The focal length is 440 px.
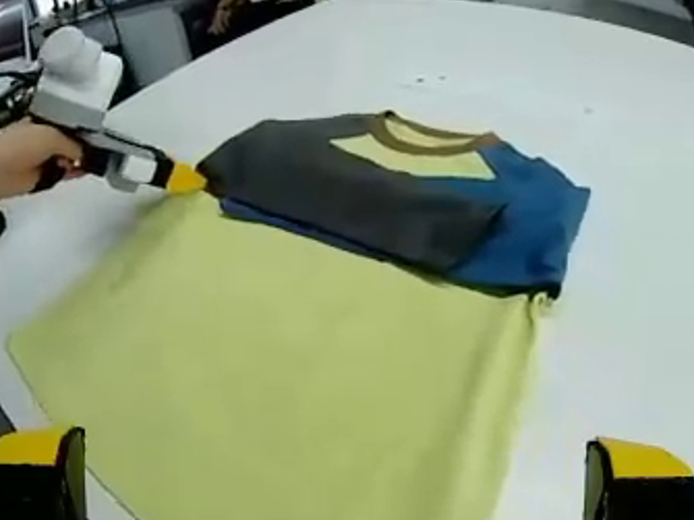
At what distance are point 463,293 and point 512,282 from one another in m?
0.04

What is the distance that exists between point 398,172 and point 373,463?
25.8 cm

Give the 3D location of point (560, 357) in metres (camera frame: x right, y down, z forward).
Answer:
(0.131, 0.061, 0.242)

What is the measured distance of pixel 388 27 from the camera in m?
0.78

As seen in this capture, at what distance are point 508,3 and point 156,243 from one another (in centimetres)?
260.2

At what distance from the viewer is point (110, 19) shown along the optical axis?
1.95 metres

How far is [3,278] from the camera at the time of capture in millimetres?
353

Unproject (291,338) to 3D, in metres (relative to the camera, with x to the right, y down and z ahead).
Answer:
(-0.036, 0.051, 0.277)

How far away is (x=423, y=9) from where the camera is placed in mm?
882

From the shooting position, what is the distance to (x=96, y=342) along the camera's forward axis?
28.6 cm

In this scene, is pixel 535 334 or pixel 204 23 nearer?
pixel 535 334

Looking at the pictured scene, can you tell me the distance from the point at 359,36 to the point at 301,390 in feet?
2.30

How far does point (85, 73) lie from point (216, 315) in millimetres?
212

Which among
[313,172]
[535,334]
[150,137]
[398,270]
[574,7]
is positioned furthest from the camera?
[574,7]

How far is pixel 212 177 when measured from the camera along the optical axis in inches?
16.21

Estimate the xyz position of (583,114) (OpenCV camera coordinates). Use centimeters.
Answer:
(29.0, -17.3, 45.7)

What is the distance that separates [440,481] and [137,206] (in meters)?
0.38

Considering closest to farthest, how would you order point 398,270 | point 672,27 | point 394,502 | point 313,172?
point 394,502, point 398,270, point 313,172, point 672,27

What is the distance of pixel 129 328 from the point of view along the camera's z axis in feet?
0.97

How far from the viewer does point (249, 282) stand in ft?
1.04

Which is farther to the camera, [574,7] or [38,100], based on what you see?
[574,7]

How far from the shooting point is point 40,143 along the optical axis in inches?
10.48

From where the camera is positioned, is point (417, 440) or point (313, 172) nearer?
point (417, 440)
